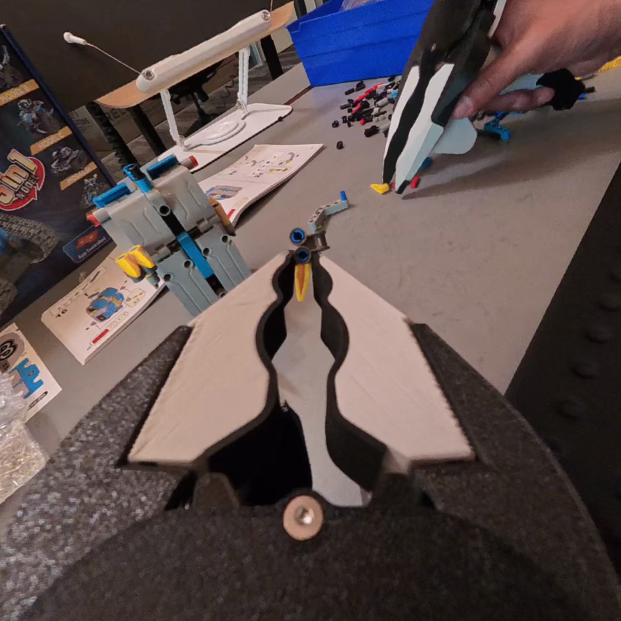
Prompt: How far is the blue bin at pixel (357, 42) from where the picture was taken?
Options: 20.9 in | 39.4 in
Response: 20.9 in

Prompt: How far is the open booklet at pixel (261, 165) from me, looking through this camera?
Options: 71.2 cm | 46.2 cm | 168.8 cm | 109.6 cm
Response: 46.2 cm

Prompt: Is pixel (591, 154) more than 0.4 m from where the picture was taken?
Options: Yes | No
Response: No

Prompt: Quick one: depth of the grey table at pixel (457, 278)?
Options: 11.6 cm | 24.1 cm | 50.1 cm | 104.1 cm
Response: 24.1 cm

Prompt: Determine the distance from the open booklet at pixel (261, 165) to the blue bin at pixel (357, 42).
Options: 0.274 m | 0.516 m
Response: 0.274 m

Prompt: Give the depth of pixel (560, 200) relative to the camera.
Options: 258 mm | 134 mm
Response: 258 mm

